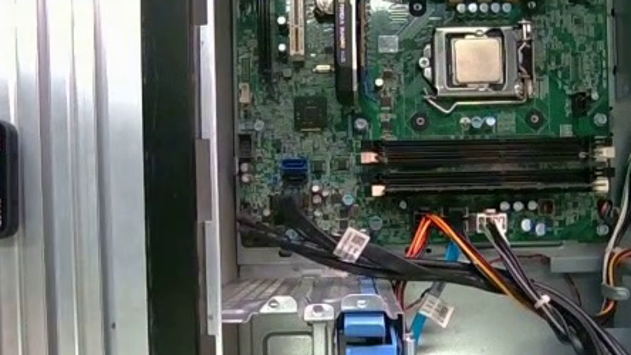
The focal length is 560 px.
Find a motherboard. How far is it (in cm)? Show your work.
Location: (424, 17)
Edges: (236, 60), (607, 54)
Size in the image = √((607 - 236)² + (60 - 54)²) = 371 px
True size ≈ 24.3 cm
Distance from the camera = focal length × true size / size in the image = 560 × 24.3 / 371 = 36.7 cm
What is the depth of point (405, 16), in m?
0.367
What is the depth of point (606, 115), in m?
0.365
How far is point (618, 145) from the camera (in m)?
0.375
